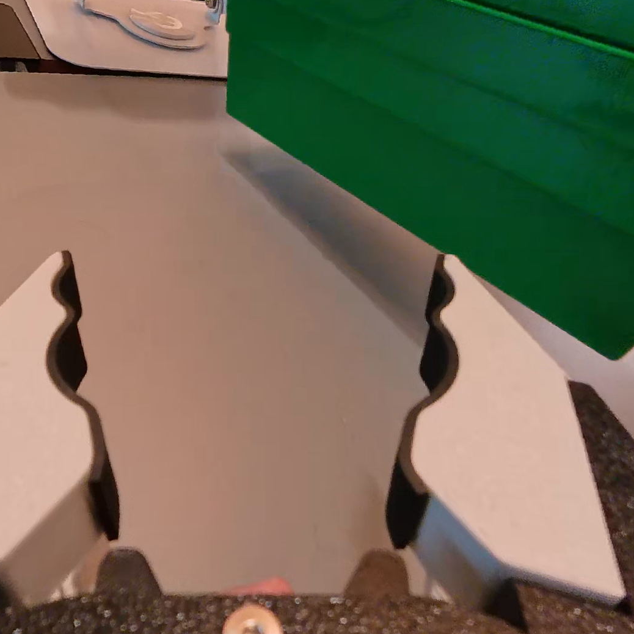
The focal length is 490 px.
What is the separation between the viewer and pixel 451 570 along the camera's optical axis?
72 millimetres

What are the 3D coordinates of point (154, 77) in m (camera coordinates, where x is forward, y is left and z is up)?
(0.384, 0.137, 0.200)

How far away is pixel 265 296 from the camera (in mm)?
270

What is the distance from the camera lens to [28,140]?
0.913 feet

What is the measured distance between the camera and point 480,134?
209 mm

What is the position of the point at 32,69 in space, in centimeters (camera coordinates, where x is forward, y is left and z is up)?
(33.9, 21.6, 18.8)

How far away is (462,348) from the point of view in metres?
0.100

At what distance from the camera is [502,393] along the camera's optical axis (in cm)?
9.0

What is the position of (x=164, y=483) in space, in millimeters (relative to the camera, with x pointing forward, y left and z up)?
(184, 60, -63)

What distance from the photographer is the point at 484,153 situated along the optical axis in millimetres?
212

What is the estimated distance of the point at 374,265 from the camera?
1.070 feet

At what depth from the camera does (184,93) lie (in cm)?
38.4
